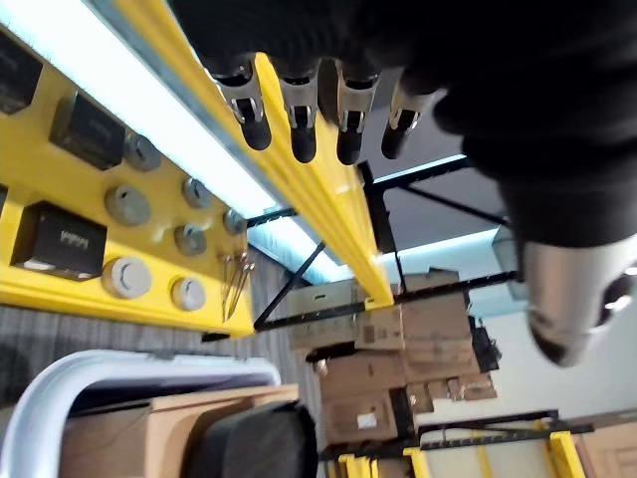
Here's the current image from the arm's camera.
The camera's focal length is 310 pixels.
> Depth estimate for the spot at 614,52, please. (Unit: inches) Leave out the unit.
1.6
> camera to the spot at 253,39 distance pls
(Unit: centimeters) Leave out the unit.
5.5
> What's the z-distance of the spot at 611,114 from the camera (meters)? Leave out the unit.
0.049
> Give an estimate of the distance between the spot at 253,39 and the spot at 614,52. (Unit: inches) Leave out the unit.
2.1
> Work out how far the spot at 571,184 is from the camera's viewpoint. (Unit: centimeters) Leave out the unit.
6.0
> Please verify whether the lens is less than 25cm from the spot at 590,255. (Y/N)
Y
